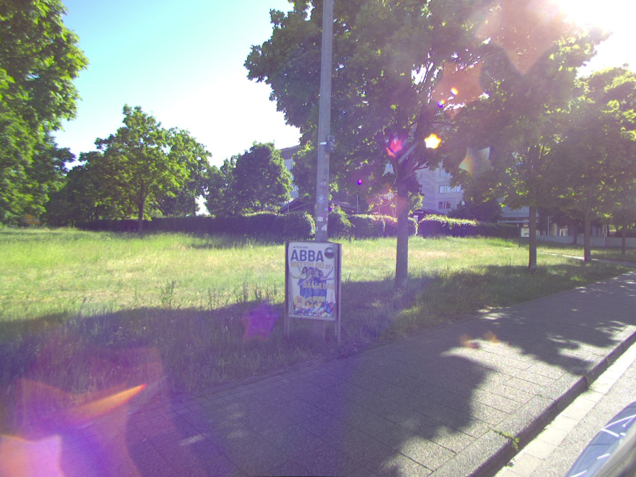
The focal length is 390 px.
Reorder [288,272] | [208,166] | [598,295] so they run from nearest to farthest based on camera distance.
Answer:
[288,272]
[598,295]
[208,166]

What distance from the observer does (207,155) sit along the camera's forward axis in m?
52.0

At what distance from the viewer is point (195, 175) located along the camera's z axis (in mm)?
43477

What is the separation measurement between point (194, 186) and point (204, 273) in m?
35.5

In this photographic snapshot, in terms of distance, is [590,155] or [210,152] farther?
[210,152]

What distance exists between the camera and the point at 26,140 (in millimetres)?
19929

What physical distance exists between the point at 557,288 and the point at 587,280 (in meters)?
3.13

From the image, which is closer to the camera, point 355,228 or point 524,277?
point 524,277

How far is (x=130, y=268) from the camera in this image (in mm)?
12116

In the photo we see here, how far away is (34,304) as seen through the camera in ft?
20.6

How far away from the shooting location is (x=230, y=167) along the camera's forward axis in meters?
36.0

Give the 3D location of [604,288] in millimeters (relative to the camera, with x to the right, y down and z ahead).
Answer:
(7678, 1293, 11044)

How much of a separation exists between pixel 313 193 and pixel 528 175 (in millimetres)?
19063

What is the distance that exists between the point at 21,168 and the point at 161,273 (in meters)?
20.4

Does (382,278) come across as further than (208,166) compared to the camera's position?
No

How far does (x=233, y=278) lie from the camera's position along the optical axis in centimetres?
1051

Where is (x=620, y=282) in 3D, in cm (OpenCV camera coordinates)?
(927, 130, 1264)

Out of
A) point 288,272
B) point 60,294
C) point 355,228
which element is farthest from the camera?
point 355,228

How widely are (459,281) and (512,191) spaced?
23.3 feet

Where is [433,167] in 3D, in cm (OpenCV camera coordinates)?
(305, -181, 1064)

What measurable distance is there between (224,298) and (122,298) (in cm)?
196

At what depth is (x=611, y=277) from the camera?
558 inches

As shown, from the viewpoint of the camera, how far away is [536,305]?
315 inches
